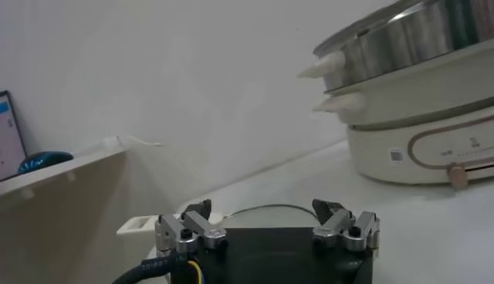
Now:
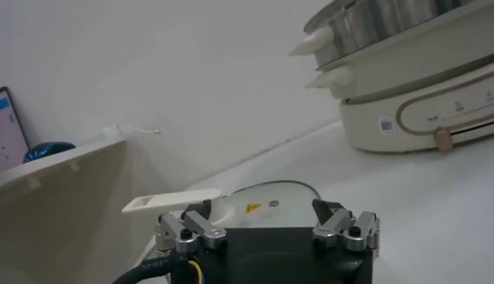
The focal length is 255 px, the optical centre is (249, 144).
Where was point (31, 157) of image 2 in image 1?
[26, 167]
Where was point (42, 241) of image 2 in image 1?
[32, 251]
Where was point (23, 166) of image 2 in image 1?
[17, 178]
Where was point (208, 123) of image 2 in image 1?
[210, 137]
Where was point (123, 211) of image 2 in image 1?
[118, 233]
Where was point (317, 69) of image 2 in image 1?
[326, 92]
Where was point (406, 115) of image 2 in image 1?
[418, 147]
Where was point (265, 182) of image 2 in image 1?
[266, 204]
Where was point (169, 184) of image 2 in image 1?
[167, 197]
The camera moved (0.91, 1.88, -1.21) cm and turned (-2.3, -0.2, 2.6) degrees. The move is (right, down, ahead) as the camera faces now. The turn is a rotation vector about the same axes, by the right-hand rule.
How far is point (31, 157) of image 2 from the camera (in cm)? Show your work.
Match in image 1: (26, 167)
Lens distortion: small
Without the rotation = (26, 167) rotated by (2.3, 0.2, -2.6) degrees = (29, 167)
Shift in y = 167 - 157 = 10 px
Pixels from centre = 167 - 144 = 23 px
Depth = (focal length × move down - pixels from centre × move ahead) / shift = (255 × 1.88 - 23 × (-1.21)) / 10 = (479.4 - (-27.83)) / 10 = 507.23 / 10 = 50.7 cm
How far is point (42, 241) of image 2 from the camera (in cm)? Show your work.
Match in image 1: (32, 251)
Lens distortion: small
Without the rotation = (32, 251) rotated by (2.3, 0.2, -2.6) degrees = (42, 248)
Shift in y = 248 - 241 = 7 px, too small to triangulate
Depth by eye ≈ 81.7 cm
